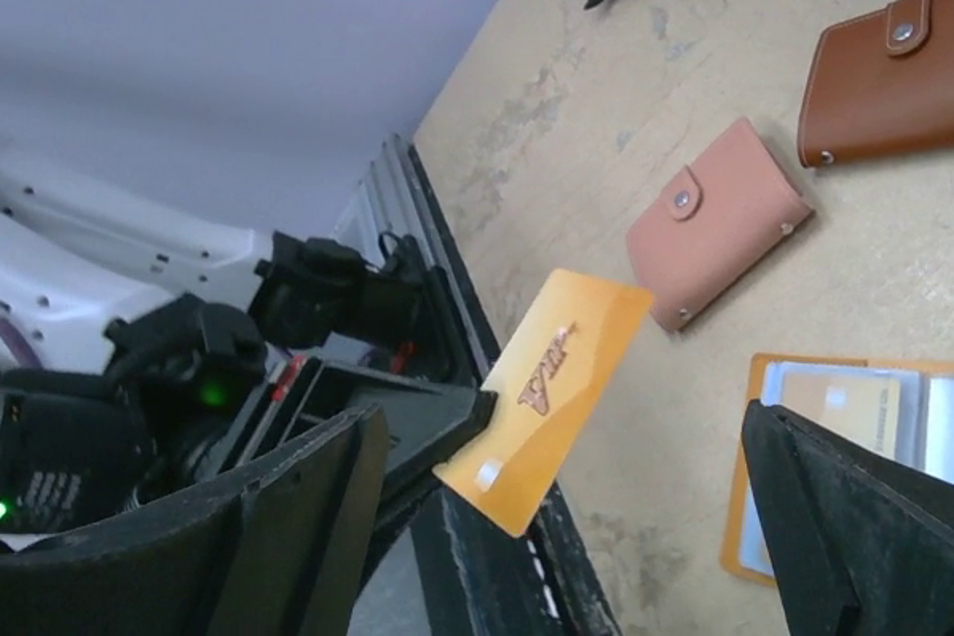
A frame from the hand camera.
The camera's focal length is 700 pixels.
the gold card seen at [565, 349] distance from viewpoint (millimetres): 233
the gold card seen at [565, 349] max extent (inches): 3.4
